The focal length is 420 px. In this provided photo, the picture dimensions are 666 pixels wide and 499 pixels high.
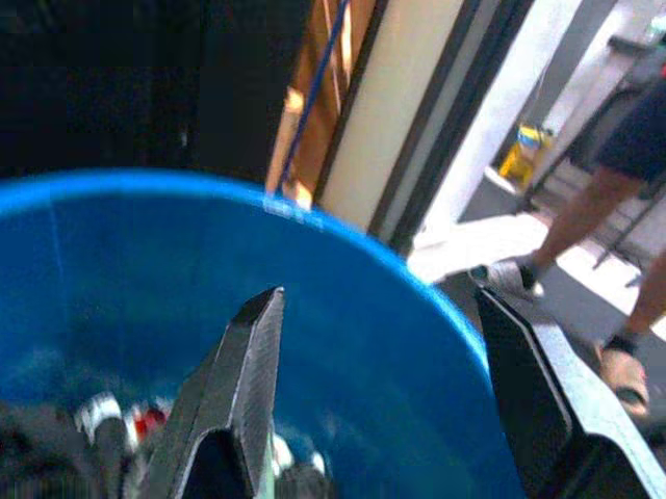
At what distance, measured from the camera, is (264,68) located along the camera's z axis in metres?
0.382

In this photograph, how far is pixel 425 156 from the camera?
108.4cm

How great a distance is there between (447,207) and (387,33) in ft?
1.649

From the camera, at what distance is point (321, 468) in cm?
34.5

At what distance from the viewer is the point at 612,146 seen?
1074 mm

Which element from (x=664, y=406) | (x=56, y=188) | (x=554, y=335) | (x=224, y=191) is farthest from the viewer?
(x=664, y=406)

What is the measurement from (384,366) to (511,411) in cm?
21.4

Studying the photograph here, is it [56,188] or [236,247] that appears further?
[236,247]

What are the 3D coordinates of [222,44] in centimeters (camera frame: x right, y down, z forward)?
(-9.0, -16.5, 34.4)

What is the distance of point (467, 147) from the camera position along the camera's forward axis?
1.110 metres

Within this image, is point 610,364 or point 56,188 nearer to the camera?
point 56,188

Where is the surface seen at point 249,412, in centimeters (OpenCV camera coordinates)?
(-1.5, 3.0, 7.5)

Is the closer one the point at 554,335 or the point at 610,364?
the point at 554,335

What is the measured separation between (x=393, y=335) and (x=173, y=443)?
0.234m

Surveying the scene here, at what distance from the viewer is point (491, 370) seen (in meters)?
0.102

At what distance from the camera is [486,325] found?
106mm

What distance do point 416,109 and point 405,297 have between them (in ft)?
2.646

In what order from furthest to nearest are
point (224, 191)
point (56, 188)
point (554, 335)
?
point (224, 191) > point (56, 188) > point (554, 335)

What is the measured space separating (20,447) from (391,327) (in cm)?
21.9

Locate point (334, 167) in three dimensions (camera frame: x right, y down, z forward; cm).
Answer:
(0.7, -23.9, 129.0)

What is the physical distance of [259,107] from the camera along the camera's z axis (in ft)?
1.327

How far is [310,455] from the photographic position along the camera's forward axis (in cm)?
35.3

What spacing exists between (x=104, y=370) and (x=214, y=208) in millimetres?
152
